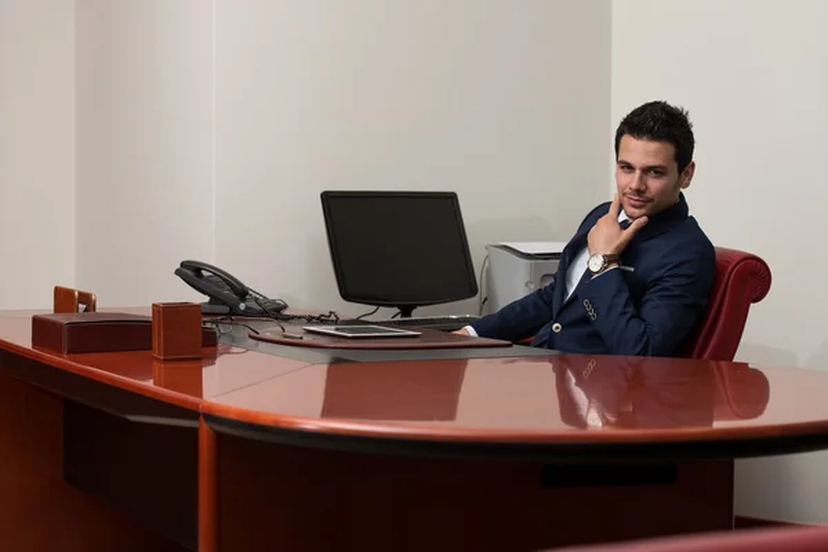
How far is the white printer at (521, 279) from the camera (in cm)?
380.3
